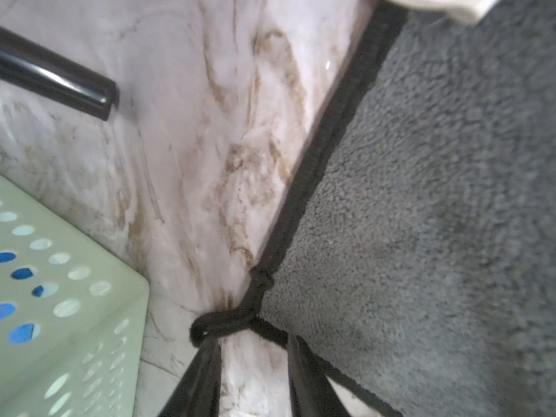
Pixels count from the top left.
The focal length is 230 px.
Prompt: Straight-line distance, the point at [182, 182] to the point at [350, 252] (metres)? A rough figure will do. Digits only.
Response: 0.07

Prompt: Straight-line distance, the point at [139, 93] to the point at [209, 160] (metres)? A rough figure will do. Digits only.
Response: 0.04

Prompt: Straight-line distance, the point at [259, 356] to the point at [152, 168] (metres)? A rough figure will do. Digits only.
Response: 0.10

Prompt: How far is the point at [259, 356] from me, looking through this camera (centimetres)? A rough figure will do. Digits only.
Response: 12

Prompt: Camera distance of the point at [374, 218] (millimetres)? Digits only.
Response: 84

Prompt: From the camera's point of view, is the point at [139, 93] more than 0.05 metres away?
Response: yes

